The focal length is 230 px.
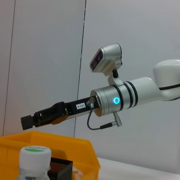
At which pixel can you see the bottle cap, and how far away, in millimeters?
(35, 152), 222 millimeters

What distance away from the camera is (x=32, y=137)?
24.92 inches

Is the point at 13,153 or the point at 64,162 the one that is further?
the point at 13,153

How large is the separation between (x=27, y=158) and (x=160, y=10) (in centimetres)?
80.2

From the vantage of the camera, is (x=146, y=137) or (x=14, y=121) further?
(x=146, y=137)

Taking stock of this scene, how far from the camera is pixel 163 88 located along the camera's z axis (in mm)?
536

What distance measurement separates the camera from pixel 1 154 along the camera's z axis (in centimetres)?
52.6

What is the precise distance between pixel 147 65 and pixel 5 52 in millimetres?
518

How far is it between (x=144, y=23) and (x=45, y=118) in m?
0.589

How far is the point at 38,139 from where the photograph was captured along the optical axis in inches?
24.69

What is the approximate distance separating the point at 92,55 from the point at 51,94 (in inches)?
10.35

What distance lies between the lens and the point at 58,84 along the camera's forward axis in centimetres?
81.1

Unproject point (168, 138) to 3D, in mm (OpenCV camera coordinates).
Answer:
(282, 174, 826)

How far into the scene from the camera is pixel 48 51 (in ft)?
2.428

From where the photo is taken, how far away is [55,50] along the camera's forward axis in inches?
30.72

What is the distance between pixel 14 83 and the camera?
0.602 metres

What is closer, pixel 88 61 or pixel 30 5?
pixel 30 5

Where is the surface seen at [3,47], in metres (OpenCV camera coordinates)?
(-0.211, -0.104, 0.561)
